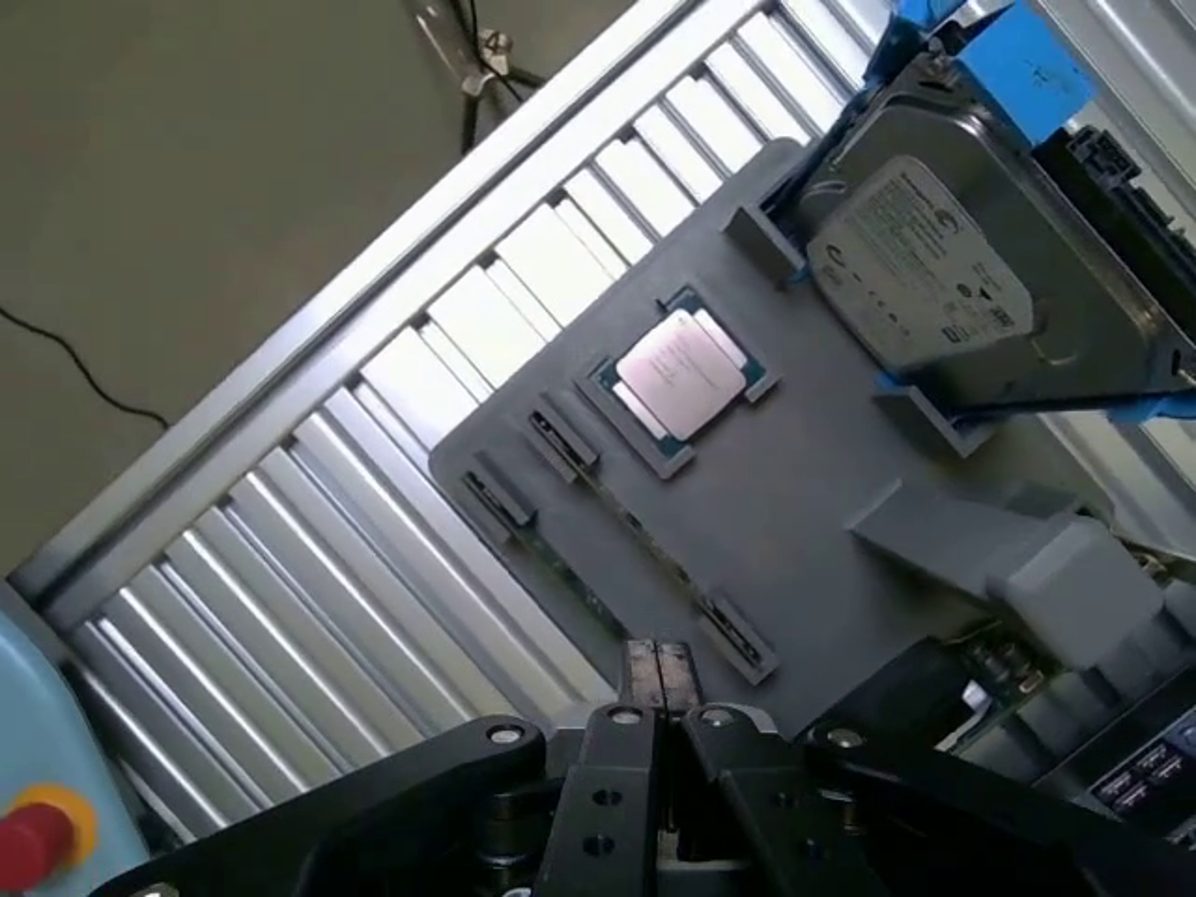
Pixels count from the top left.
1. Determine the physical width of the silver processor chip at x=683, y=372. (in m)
roughly 0.048 m
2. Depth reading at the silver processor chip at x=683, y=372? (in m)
roughly 0.295 m
